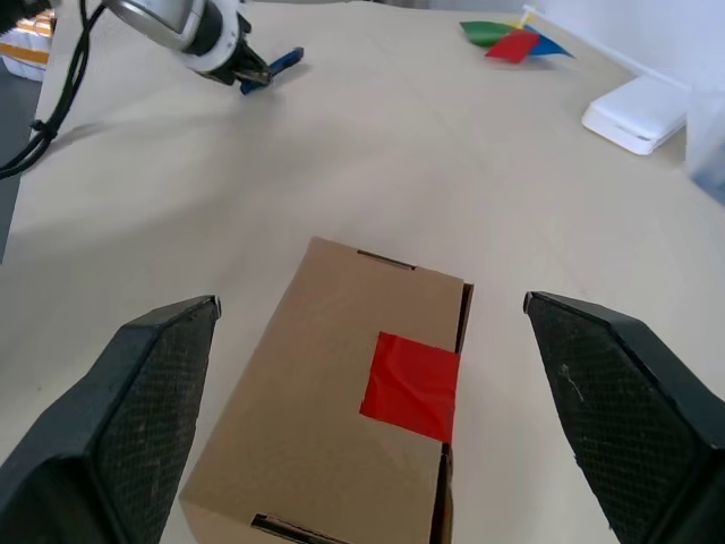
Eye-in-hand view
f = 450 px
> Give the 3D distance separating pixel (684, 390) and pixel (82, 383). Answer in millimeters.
85
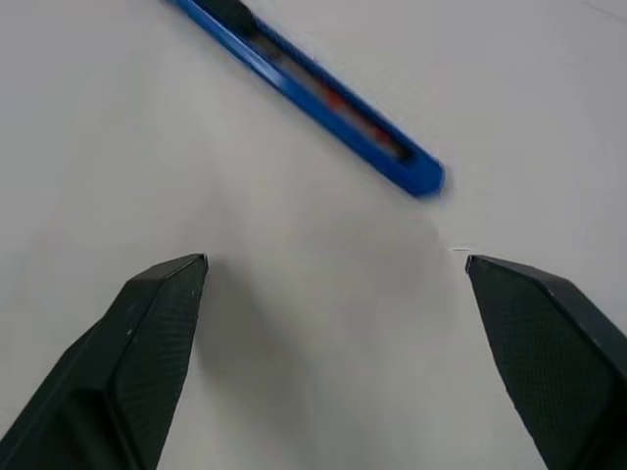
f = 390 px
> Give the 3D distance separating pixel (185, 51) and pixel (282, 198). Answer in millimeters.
57
